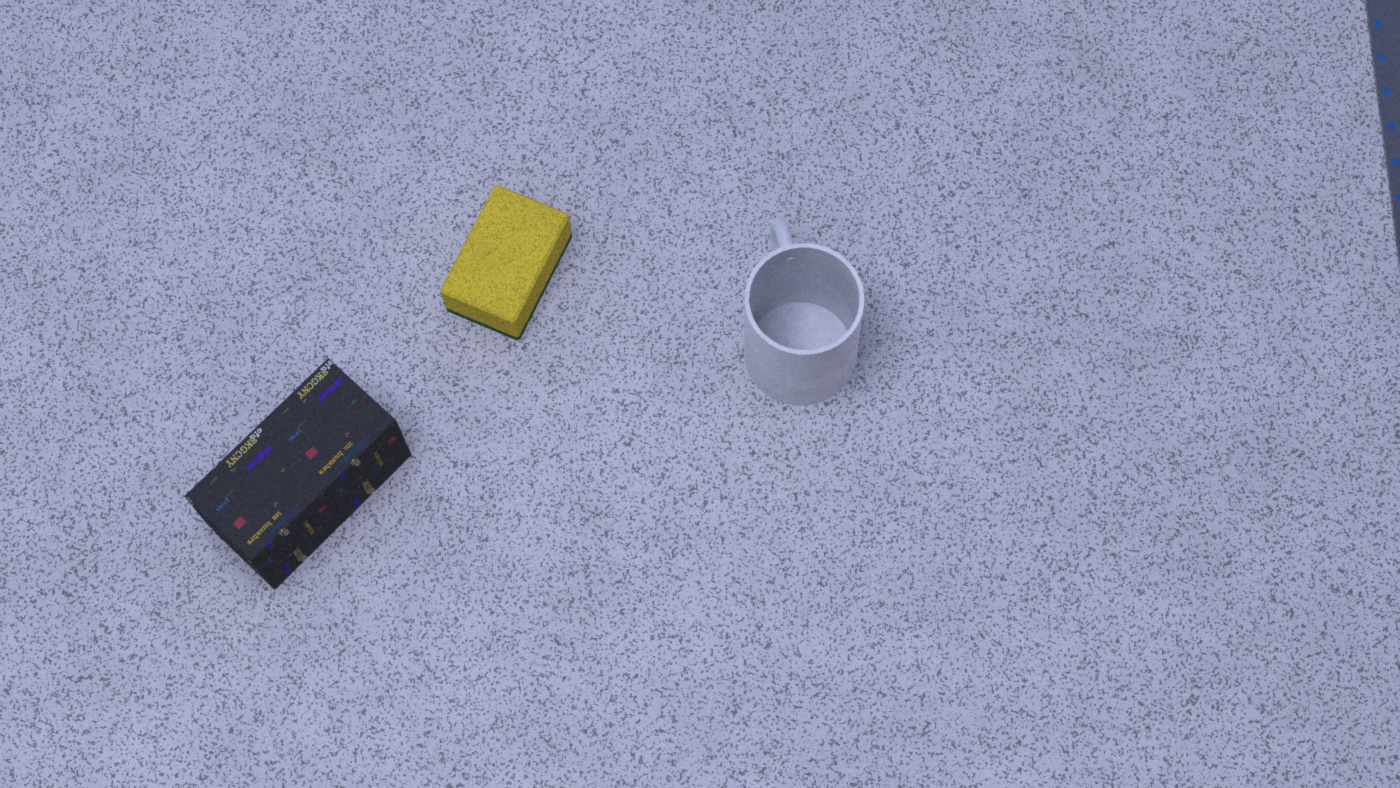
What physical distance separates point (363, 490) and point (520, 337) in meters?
0.154

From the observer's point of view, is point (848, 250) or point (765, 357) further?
point (848, 250)

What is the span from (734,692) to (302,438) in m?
0.326

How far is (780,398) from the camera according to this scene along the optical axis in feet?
4.995

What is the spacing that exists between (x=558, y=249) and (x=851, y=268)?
0.720 feet

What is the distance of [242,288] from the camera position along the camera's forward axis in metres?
1.564

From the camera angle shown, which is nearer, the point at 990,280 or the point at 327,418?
the point at 327,418

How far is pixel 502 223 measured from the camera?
1.536 m

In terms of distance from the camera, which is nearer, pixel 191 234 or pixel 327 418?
pixel 327 418

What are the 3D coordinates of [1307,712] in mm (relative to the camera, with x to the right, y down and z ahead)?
(395, 207, 1453)

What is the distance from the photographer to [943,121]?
159.8 centimetres

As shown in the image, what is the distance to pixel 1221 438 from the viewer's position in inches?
59.69

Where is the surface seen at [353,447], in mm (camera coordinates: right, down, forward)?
(-224, 35, 1443)

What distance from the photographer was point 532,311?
154.9 centimetres

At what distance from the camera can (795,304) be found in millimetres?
1549

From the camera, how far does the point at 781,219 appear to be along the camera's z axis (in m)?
1.486

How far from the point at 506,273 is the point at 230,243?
20.7cm
